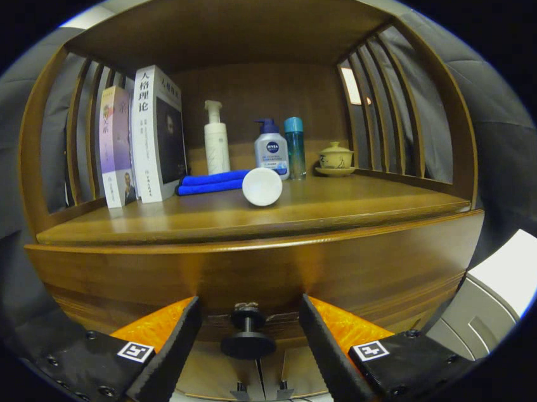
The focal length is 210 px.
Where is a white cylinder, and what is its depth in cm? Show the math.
Position in the image: (261, 187)
Opposite edges: (241, 187), (282, 187)
Apparent span = 282 − 241 = 41 px
Physical span ≈ 3.7 cm
Depth = focal length × physical span / apparent span = 210 × 3.7 / 41 = 19.0 cm
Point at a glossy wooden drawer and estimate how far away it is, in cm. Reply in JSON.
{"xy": [249, 280], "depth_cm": 13.3}
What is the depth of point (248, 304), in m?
0.138
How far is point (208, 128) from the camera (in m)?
0.348
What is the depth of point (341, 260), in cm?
13.1
